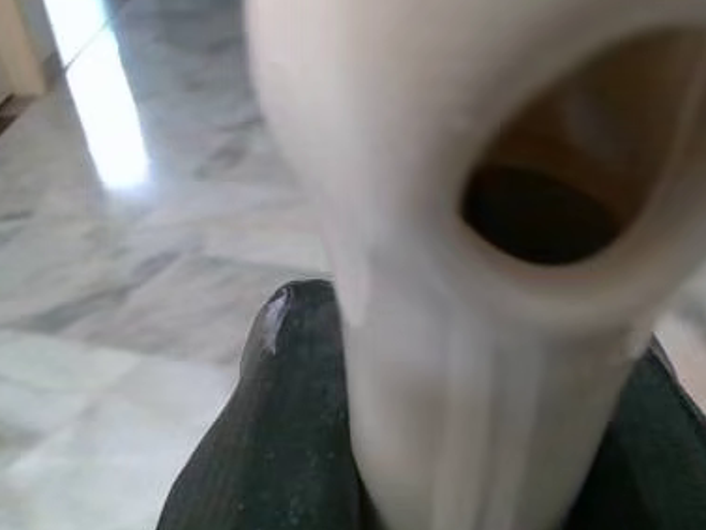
- Depth reading at the spot at pixel (493, 441) in cm? Round it.
= 6
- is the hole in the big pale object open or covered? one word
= Open
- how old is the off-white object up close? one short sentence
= Can't tell its age from the photo.
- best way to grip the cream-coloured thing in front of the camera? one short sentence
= Close the jaws around its narrower lower section and keep the grip firm but gentle.
